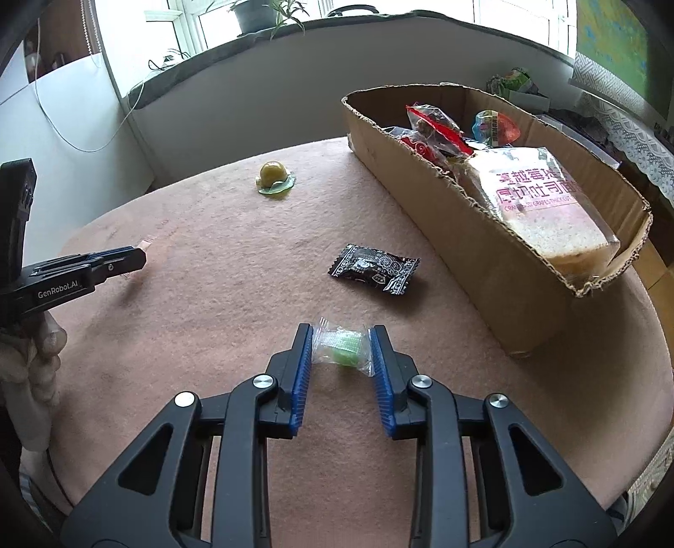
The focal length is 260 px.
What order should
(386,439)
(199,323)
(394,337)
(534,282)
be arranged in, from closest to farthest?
(534,282) < (386,439) < (394,337) < (199,323)

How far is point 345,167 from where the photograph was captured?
0.245 meters

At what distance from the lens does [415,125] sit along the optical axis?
0.169 metres

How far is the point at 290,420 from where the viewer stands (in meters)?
0.063

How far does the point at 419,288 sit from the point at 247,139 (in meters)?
0.714

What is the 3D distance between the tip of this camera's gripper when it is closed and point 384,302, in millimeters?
34

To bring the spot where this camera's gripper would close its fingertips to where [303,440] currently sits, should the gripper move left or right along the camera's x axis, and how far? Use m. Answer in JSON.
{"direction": "left", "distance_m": 0.018}

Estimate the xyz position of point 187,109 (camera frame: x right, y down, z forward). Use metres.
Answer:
(-0.429, -0.447, 0.547)

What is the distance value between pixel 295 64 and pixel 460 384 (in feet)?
2.390

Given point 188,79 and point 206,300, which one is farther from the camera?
point 188,79

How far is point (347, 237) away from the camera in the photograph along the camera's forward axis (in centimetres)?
18.4

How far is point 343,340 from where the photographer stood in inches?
4.80

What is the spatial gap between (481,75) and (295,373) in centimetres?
90.1

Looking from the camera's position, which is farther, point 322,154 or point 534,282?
point 322,154

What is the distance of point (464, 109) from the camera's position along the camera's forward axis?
9.96 inches

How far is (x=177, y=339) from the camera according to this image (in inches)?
5.75

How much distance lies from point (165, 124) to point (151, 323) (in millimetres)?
720

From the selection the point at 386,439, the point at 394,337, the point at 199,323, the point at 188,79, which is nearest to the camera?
the point at 386,439

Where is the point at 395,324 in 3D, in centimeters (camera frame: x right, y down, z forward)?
(3.1, 3.1, 13.5)

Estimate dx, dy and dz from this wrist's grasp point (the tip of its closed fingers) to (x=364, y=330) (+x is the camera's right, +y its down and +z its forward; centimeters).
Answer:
(1.3, -0.3, 0.6)

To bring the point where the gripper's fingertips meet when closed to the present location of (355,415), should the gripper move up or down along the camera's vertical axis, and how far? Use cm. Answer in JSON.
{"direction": "down", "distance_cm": 3.3}

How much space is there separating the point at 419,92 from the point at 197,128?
654 mm

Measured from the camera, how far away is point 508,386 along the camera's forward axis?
3.94 inches

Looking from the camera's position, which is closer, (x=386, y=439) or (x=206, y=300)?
(x=386, y=439)

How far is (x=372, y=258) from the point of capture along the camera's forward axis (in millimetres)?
158

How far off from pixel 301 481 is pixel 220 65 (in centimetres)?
79.0

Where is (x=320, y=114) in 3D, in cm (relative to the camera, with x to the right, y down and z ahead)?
(-5.0, -42.6, 64.1)
